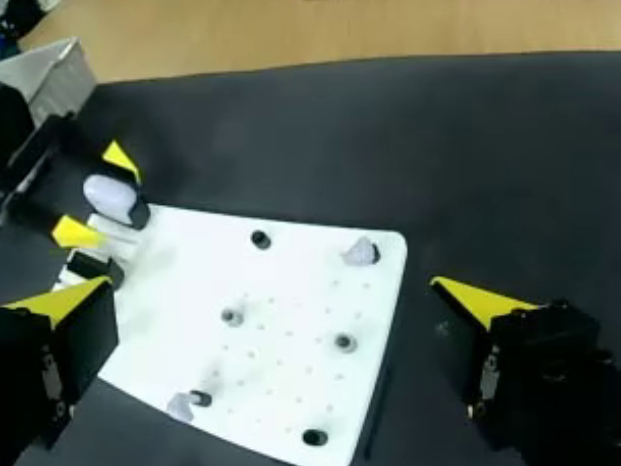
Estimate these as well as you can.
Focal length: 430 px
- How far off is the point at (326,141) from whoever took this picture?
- The point at (326,141) sits about 13.9 inches away.
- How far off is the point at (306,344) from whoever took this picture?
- The point at (306,344) sits about 10.6 inches away.
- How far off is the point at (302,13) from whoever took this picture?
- The point at (302,13) sits about 69.8 inches away.
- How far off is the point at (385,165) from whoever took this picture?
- The point at (385,165) sits about 12.7 inches away.
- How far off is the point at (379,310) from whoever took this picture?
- The point at (379,310) sits about 10.4 inches away.
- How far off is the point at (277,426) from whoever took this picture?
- The point at (277,426) sits about 9.7 inches away.
